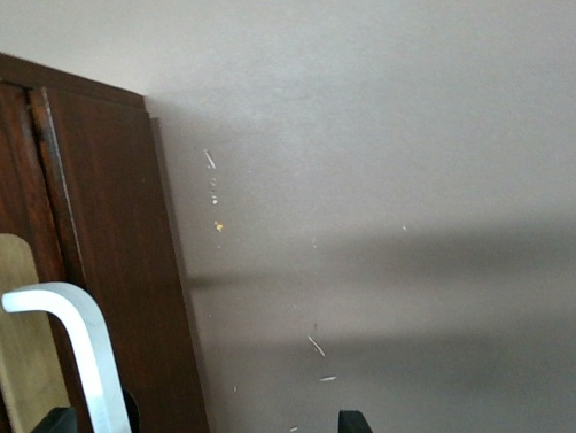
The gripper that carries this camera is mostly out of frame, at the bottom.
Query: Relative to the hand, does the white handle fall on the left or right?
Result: left
